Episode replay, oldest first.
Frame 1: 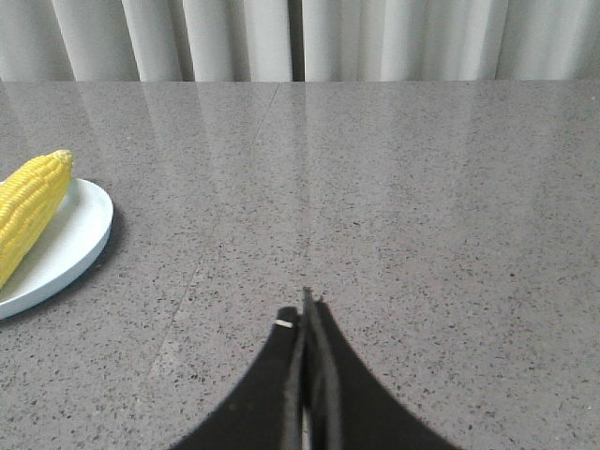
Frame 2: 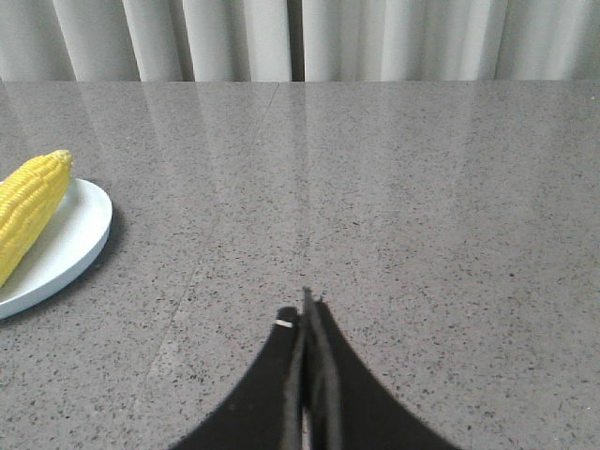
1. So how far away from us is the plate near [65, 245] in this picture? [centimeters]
38.9cm
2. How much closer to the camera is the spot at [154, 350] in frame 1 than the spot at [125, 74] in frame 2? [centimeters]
45.9cm
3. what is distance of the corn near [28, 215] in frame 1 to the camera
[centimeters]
36.8cm
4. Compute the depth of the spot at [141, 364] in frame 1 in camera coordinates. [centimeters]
28.9cm
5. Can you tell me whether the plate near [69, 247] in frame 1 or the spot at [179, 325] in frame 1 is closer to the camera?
the spot at [179, 325] in frame 1
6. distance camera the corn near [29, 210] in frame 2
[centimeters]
37.0cm
